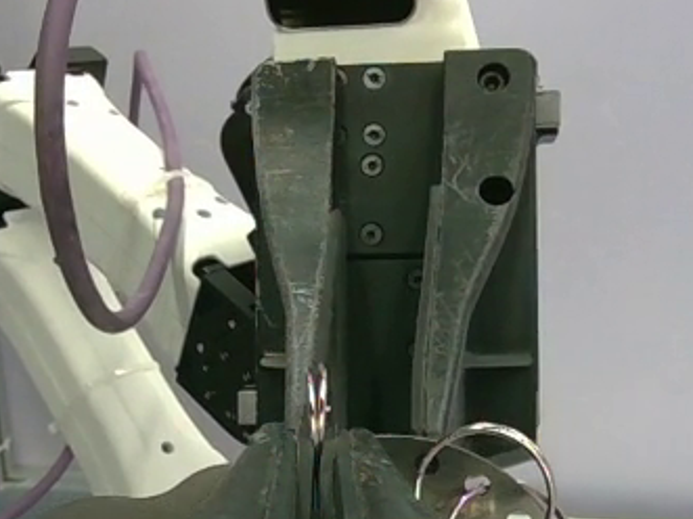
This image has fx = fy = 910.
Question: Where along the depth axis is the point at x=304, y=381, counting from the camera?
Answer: about 164 millimeters

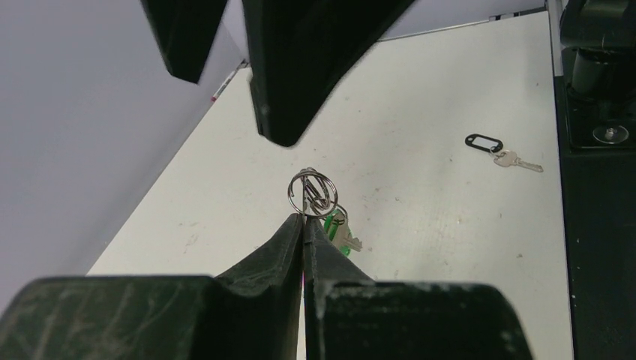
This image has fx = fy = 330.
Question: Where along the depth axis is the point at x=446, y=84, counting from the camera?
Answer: about 528 millimeters

